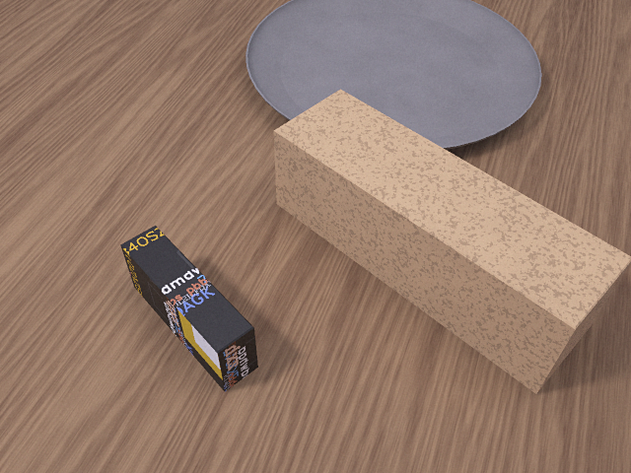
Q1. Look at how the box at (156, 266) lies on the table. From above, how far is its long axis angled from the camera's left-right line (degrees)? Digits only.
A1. 48

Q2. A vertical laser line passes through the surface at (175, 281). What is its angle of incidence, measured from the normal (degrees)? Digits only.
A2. 0

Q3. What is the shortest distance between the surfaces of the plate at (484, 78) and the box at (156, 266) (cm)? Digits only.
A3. 16.0

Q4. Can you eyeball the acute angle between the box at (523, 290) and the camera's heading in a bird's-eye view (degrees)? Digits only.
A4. 47

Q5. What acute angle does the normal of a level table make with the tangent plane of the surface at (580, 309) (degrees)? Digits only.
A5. 89

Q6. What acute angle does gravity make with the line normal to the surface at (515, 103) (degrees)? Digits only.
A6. 24

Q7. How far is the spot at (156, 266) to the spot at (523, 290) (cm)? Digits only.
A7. 21.0

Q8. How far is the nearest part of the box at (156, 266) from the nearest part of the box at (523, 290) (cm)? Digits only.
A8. 9.6

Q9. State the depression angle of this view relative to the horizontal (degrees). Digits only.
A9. 49

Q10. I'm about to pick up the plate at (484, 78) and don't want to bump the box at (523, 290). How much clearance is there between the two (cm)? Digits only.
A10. 0.5

